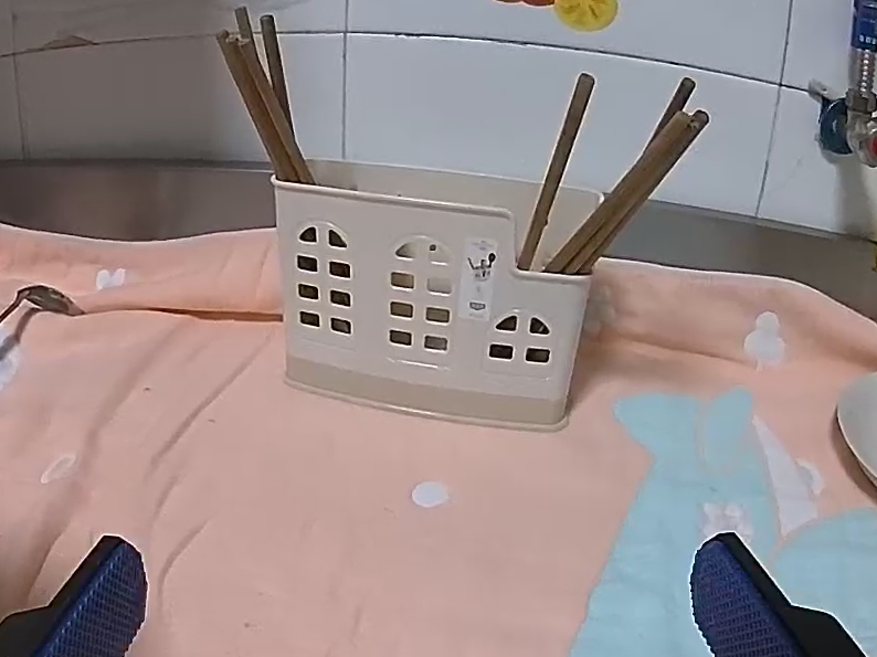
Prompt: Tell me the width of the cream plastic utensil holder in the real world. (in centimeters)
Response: around 18.6 cm

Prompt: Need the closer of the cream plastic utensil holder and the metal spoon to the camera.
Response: the cream plastic utensil holder

